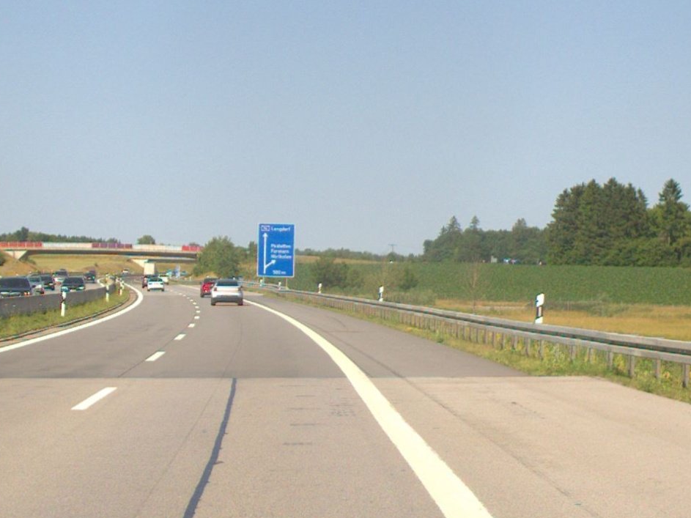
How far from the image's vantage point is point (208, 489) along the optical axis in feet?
61.4

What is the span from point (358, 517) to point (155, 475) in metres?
3.72

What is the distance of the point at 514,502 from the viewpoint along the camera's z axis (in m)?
17.5

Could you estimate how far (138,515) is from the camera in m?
16.6

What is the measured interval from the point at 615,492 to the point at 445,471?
225cm

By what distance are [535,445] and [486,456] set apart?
182 centimetres

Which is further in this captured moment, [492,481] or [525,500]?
[492,481]

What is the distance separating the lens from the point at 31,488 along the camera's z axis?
18666 mm

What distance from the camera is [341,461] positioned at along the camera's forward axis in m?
21.4

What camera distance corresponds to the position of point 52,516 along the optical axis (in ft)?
54.1

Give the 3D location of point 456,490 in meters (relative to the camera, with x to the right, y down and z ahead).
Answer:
(0.82, 1.70, 18.52)

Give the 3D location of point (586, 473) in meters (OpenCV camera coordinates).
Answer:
(1.95, 1.72, 20.31)

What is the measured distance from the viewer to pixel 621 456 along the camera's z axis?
2234cm

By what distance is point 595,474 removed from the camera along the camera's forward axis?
20025mm

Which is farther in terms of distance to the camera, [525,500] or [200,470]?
[200,470]

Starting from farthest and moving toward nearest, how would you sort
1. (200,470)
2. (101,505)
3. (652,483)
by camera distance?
(200,470) → (652,483) → (101,505)

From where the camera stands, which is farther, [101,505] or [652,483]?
[652,483]

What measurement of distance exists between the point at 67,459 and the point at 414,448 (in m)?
3.39

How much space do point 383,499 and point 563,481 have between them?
2.14 metres

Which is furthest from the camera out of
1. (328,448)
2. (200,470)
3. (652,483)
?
(328,448)

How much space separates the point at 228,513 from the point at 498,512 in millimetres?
1829

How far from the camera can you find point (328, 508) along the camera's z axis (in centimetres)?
1709

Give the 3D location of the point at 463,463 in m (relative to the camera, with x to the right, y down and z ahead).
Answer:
(1.00, 1.72, 21.21)
